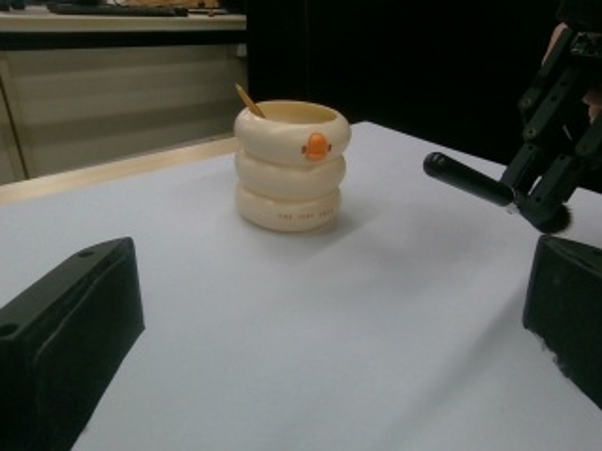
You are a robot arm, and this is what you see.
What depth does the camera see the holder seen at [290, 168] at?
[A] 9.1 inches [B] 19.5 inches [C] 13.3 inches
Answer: C
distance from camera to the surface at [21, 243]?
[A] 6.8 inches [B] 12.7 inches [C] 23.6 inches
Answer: B
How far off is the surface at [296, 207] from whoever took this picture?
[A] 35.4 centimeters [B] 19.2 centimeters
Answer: A
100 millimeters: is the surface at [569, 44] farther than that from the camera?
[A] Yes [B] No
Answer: A
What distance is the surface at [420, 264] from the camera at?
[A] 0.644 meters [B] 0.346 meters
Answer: B
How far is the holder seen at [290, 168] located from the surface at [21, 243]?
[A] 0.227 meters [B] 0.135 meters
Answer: A
